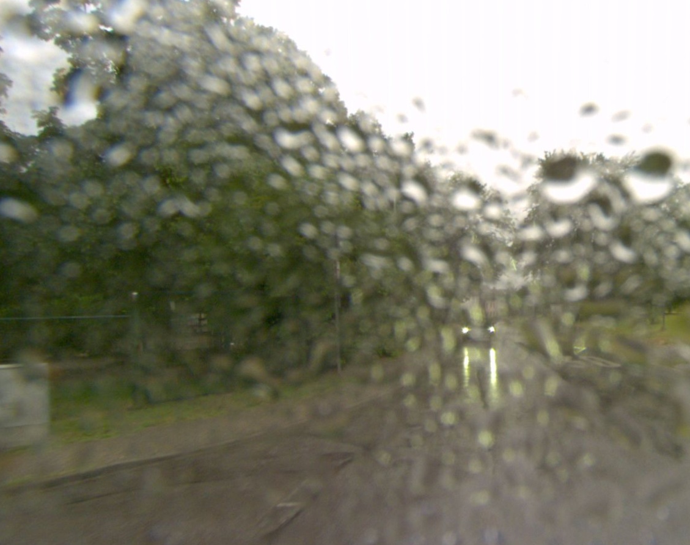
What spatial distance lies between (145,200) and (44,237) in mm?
2712

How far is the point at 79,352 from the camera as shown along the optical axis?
29.3m

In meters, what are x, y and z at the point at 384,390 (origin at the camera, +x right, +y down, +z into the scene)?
(0.92, 2.47, 11.66)

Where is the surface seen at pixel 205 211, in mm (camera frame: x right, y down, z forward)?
(-3143, -1445, 15170)

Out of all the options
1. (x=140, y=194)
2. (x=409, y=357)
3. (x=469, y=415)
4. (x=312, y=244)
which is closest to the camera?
(x=469, y=415)

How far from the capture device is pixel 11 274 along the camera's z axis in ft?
58.6

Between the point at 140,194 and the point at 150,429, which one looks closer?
the point at 150,429

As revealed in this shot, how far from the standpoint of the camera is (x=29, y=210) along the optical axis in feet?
61.0

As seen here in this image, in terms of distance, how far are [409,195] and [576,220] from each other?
2034 centimetres

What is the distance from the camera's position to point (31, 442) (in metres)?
8.80

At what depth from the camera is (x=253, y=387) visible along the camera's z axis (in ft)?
44.5

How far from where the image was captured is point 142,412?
35.2 ft

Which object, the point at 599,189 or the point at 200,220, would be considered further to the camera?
the point at 599,189

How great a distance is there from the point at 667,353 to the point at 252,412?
1316cm

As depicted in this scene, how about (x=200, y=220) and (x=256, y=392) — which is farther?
(x=200, y=220)

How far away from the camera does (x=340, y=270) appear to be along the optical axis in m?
12.6

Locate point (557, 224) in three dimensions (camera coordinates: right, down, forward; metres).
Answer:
(17.89, -4.15, 44.13)

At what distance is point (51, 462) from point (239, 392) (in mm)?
4607

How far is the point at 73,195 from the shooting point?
1901 centimetres

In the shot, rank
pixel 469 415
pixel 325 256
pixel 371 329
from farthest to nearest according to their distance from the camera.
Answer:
pixel 371 329, pixel 325 256, pixel 469 415

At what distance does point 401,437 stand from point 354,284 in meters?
5.29

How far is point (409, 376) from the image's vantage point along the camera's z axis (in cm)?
1365

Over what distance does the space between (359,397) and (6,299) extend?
13710 mm
